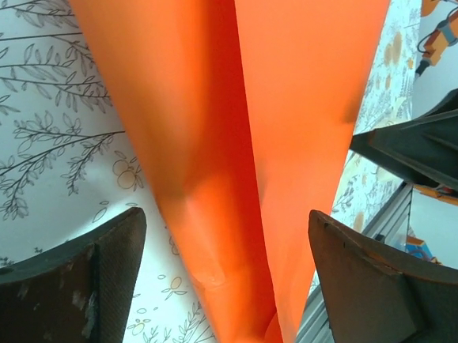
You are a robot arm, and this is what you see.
fingertip distance (the paper at pixel [289, 104]) - 85 mm
